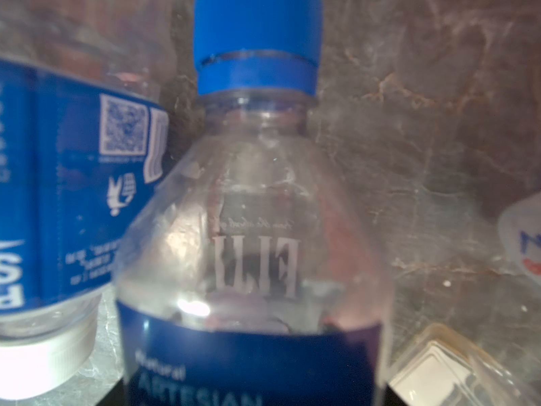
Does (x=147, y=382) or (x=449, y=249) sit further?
(x=449, y=249)

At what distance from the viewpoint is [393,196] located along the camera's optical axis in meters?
0.103

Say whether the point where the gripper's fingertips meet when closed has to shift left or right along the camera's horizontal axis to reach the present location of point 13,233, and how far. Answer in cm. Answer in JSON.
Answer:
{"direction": "left", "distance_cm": 4.3}

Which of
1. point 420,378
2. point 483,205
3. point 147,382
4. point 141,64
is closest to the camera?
point 147,382

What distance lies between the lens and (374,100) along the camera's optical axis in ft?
0.306

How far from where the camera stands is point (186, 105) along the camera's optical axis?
8.9cm

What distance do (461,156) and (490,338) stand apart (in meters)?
0.086

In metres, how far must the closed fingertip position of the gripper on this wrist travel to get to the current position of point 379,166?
0.084

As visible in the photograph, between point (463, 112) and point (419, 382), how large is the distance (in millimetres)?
123

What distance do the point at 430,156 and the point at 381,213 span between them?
0.092 feet

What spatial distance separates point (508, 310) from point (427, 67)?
110mm

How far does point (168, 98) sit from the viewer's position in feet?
0.288

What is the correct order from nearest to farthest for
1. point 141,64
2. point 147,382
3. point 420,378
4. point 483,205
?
1. point 147,382
2. point 141,64
3. point 483,205
4. point 420,378

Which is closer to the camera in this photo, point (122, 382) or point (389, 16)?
point (122, 382)

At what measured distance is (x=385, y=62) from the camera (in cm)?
9.0

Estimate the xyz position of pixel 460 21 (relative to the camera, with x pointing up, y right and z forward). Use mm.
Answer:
(62, 68, 89)

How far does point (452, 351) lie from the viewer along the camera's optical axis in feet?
0.405

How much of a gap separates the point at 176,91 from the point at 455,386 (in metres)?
0.189

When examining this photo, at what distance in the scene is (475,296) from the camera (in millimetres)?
117

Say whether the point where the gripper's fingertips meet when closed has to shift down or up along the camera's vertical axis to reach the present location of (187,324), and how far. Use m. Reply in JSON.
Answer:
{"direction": "up", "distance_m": 0.025}

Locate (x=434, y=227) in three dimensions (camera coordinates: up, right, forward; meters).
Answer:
(-0.010, 0.070, 0.108)

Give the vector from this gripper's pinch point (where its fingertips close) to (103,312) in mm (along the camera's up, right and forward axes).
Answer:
(-4, -74, 14)

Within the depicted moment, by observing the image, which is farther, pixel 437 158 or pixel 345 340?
pixel 437 158

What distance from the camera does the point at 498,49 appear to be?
0.302ft

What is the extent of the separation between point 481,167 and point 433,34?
0.053 m

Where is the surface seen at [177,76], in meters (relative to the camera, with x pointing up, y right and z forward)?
(0.047, -0.037, 0.086)

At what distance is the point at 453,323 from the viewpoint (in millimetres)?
120
